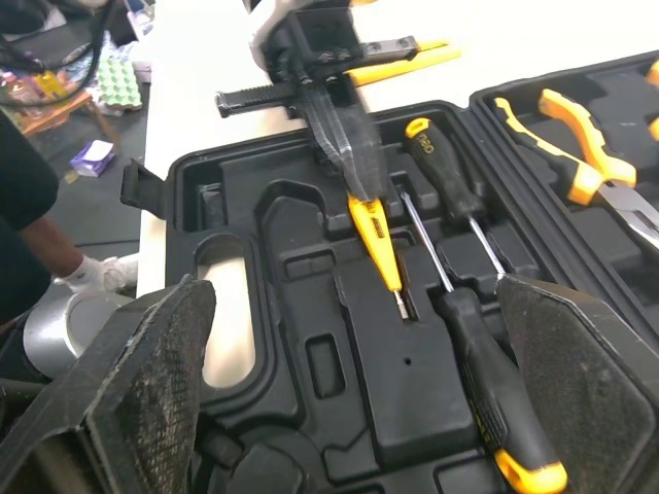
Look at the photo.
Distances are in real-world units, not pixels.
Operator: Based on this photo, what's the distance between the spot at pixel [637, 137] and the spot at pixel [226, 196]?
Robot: Somewhere around 24.4 centimetres.
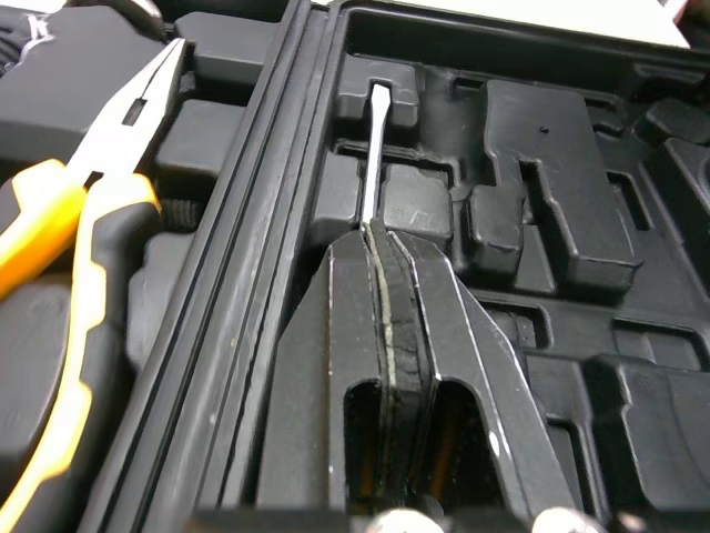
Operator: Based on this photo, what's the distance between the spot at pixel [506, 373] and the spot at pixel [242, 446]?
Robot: Somewhere around 4.5 centimetres.
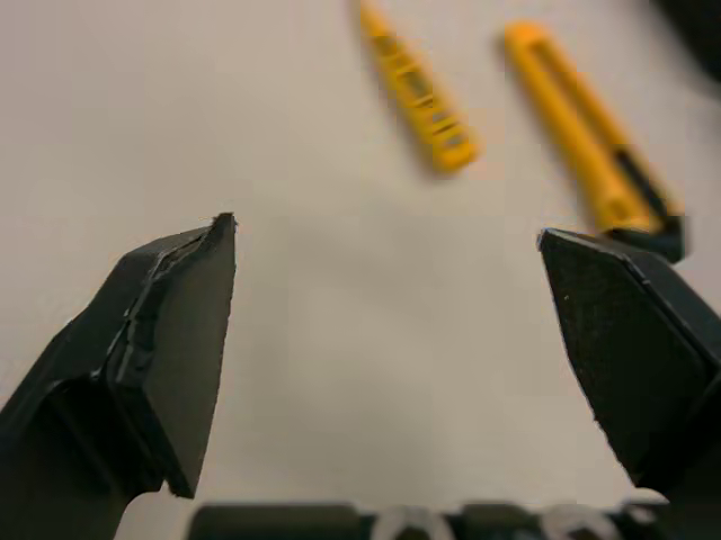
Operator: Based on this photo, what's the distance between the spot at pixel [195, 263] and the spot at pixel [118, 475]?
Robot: Somewhere around 3.2 centimetres.
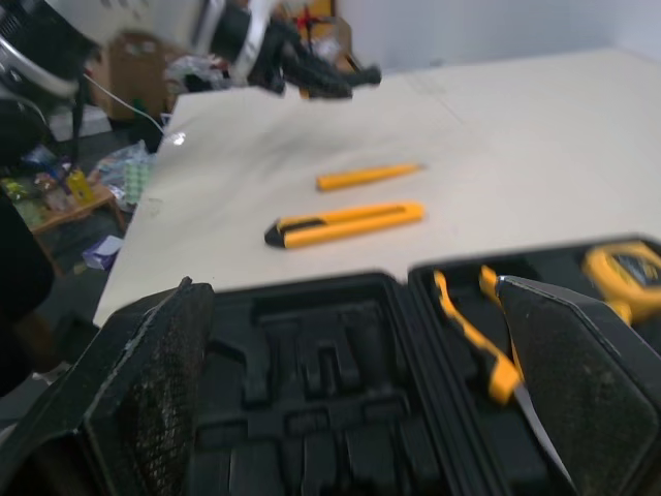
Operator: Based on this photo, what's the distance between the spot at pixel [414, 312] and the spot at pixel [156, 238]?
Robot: Somewhere around 24.4 centimetres.
